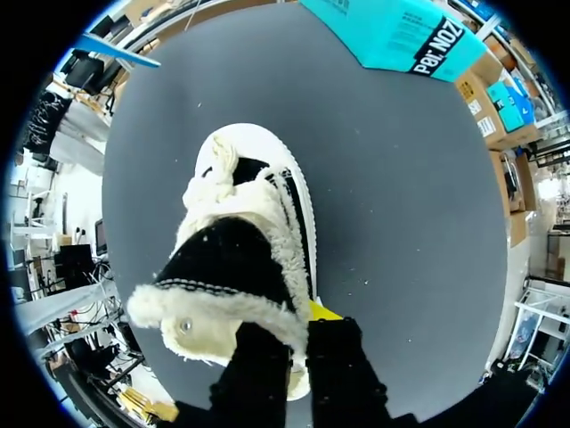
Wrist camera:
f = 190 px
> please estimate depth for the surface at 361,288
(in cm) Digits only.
17.9
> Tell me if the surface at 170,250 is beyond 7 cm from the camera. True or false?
True.
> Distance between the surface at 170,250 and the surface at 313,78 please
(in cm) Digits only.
27.5
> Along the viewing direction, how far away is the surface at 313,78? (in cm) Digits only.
18.4
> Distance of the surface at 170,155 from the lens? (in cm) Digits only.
18.1
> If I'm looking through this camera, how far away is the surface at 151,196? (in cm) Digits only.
18.0
